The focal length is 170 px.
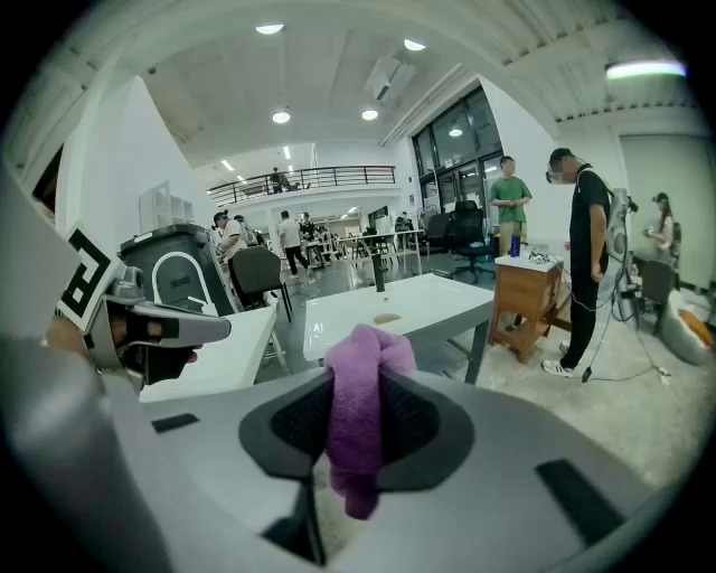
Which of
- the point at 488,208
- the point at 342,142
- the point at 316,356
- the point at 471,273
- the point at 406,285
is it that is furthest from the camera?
the point at 342,142

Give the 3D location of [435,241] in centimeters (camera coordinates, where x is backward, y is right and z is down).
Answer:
(-211.0, 104.1, -55.8)

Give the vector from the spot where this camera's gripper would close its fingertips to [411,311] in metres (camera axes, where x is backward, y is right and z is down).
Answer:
(-0.444, 0.186, 0.046)

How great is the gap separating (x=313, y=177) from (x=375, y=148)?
2705mm

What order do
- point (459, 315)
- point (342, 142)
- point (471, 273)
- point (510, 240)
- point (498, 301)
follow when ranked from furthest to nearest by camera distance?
point (342, 142) > point (471, 273) > point (510, 240) > point (498, 301) > point (459, 315)

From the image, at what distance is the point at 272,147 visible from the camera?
4.37 metres

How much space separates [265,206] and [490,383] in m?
6.15

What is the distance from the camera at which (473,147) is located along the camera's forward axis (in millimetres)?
3099

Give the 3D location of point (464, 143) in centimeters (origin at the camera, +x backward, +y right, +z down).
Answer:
(-329.4, 287.1, -375.0)

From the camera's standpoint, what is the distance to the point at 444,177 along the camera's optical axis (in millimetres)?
4303

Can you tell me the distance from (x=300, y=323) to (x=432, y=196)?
18.352 ft

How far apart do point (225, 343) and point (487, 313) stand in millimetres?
887

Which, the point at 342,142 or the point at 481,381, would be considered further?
the point at 342,142

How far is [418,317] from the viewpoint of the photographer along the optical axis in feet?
1.67

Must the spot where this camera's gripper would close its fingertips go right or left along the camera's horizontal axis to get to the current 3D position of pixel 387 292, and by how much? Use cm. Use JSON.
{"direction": "right", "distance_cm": 13.5}

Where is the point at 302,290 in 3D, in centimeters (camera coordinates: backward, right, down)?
(-263.0, -90.2, 12.7)

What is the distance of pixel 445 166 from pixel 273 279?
17.829ft

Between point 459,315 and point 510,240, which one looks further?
point 510,240

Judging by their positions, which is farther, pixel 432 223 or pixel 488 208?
pixel 488 208

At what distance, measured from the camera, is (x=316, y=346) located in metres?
0.41

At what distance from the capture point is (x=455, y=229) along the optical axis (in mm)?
2144

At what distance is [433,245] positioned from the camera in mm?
2141

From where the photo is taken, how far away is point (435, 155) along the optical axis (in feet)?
14.09

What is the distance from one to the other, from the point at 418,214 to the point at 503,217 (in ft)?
13.20

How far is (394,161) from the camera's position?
18.635 feet

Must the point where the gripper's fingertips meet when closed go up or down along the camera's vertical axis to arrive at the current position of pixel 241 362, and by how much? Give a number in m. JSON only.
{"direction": "down", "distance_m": 0.138}

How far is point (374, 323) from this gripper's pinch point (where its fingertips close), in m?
0.41
